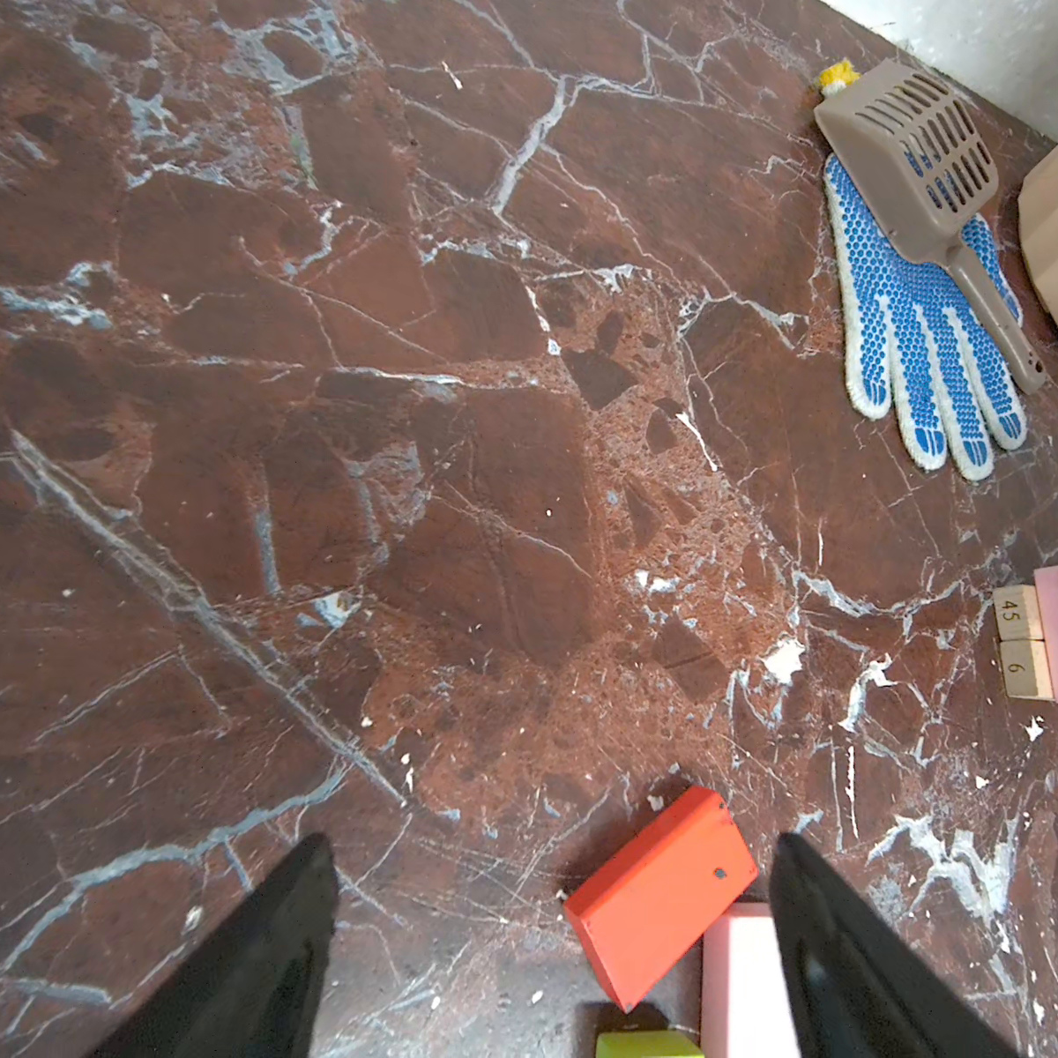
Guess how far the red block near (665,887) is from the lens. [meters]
about 0.184 meters
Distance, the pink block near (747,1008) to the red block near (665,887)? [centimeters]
about 4.5 centimeters
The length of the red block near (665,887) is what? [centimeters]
about 6.1 centimeters
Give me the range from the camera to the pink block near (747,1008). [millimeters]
about 186 millimeters
